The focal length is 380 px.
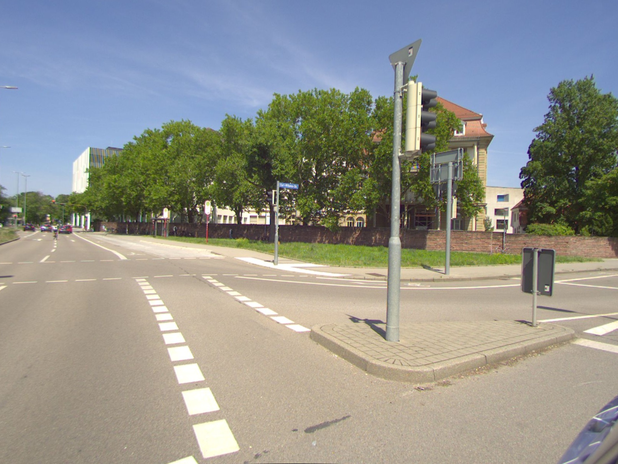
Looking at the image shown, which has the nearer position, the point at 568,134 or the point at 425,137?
the point at 425,137

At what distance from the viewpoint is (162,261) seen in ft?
50.5

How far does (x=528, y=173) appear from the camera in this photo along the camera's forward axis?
73.2 m

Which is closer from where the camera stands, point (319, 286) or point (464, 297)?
point (464, 297)

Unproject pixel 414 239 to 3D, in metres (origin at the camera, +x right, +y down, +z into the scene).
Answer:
(12.20, 0.78, 44.81)

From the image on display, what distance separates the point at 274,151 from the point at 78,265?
2075cm

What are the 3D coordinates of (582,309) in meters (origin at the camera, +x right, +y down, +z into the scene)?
(6.09, 1.67, 8.78)

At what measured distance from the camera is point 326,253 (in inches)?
857

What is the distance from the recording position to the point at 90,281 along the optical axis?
10121mm

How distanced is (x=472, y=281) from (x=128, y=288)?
12.0 meters

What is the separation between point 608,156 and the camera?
50326mm

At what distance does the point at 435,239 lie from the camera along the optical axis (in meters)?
44.0

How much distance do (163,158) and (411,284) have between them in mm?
52360

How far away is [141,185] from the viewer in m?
60.5

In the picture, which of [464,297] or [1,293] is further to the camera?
[464,297]

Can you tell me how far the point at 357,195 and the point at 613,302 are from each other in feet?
104

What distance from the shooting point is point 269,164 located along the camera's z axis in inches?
1189

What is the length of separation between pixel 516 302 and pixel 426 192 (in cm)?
3175

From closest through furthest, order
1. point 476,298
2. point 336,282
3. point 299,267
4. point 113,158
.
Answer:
point 476,298, point 336,282, point 299,267, point 113,158

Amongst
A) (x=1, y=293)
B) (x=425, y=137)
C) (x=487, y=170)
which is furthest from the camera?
(x=487, y=170)

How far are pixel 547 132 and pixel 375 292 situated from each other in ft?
169

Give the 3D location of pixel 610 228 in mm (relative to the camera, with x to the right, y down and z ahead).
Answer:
(33401, -347, 43682)

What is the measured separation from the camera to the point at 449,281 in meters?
14.3
